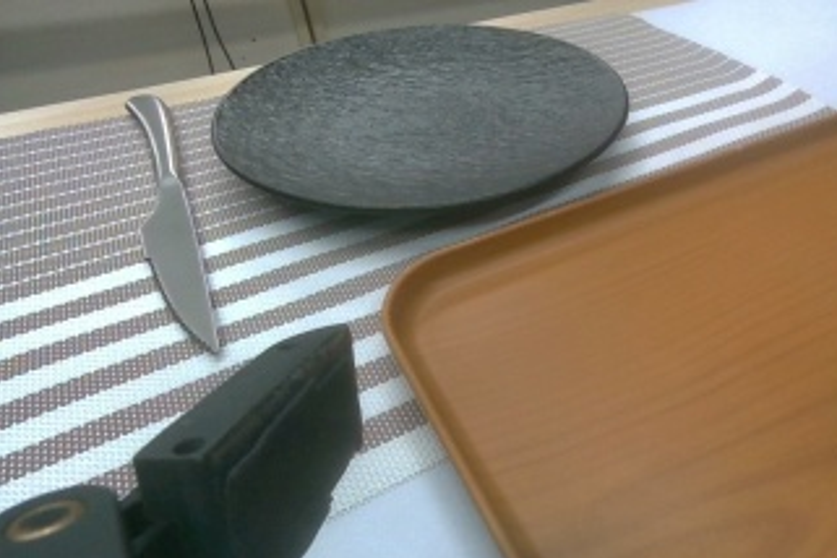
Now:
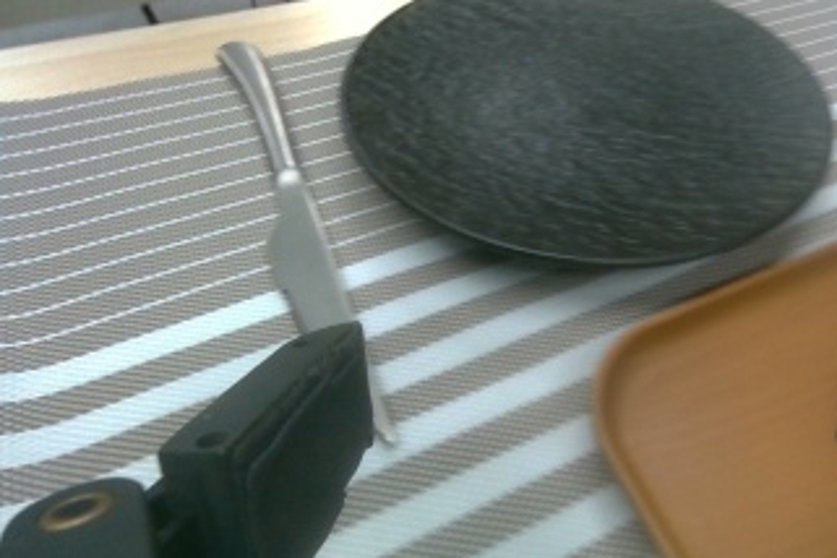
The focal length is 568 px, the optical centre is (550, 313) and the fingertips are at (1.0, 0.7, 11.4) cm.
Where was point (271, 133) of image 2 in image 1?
[160, 153]
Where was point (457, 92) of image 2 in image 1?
[315, 110]
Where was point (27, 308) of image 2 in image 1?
out of view
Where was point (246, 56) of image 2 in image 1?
[151, 104]
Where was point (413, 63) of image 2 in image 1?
[279, 95]
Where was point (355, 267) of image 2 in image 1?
[217, 242]
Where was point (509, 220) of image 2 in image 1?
[349, 190]
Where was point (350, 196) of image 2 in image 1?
[223, 195]
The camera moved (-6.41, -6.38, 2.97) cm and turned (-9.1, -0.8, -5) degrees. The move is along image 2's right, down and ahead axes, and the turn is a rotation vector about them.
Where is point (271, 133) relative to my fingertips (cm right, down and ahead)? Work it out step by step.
In image 1: (160, 153)
Lens distortion: small
With the camera's turn undone = (160, 153) rotated by (9.1, 0.8, 5) degrees = (167, 16)
Parallax in y = 16 − 133 = -117 px
Pixels from centre = 16 − 313 = -297 px
Depth = (focal length × move down − pixels from centre × move ahead) / parallax = (568 × (-6.38) − (-297) × 2.97) / (-117) = (-3623.84 − (-882.09)) / (-117) = -2741.75 / (-117) = 23.4 cm
Right of the camera = (x − centre x) × depth / focal length = (271 − 550) × 23.4 / 568 = -11.5 cm
Down from the camera = (y − centre y) × depth / focal length = (133 − 313) × 23.4 / 568 = -7.4 cm
Offset = (right, down, depth) − fingertips = (-11.5, -7.4, 23.4) − (1.0, 0.7, 11.4) = (-12.5, -8.1, 12.0) cm
Would closing now pinch that exact spot? no
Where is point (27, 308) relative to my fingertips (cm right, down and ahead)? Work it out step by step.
In image 1: out of view, so can't triangulate
Depth by eye ≈ 18.6 cm
Right of the camera ≈ -17.3 cm
Down from the camera ≈ -0.1 cm
Offset = (right, down, depth) − fingertips = (-17.3, -0.1, 18.6) − (1.0, 0.7, 11.4) = (-18.3, -0.8, 7.2) cm
Would closing now pinch that exact spot? no
